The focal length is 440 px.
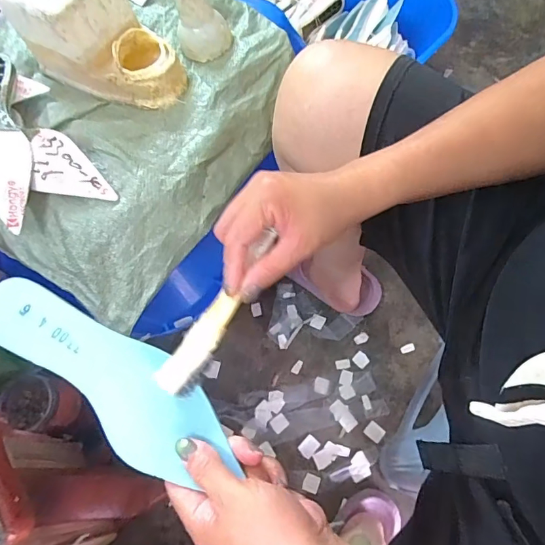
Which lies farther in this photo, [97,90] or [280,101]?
[97,90]

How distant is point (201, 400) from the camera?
351 mm

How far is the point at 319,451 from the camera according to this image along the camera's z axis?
781 millimetres

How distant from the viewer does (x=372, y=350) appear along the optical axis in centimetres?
83.0

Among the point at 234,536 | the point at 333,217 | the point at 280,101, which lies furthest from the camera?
the point at 280,101

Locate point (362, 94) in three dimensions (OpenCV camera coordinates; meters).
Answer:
(0.093, -0.184, 0.443)

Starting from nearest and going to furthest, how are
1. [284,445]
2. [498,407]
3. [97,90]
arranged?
1. [498,407]
2. [97,90]
3. [284,445]

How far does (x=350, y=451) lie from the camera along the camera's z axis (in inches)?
30.40

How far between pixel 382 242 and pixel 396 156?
18.4 cm

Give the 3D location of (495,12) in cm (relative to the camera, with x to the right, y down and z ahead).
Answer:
(59.5, -69.4, 110.9)

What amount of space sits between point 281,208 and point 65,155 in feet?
1.110

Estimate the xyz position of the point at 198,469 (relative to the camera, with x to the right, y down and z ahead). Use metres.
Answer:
(-0.051, 0.137, 0.321)

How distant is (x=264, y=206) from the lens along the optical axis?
0.314m

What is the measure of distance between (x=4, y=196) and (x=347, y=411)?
0.616 m

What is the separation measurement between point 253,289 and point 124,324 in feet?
0.858

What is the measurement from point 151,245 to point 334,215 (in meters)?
0.285

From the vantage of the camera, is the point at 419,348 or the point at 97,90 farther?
the point at 419,348

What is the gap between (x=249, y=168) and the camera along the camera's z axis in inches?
23.04

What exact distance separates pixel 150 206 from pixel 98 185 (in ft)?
0.207

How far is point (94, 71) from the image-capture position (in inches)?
21.74

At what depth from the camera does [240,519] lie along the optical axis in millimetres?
293

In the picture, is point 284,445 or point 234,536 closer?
point 234,536

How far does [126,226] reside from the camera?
1.735 ft
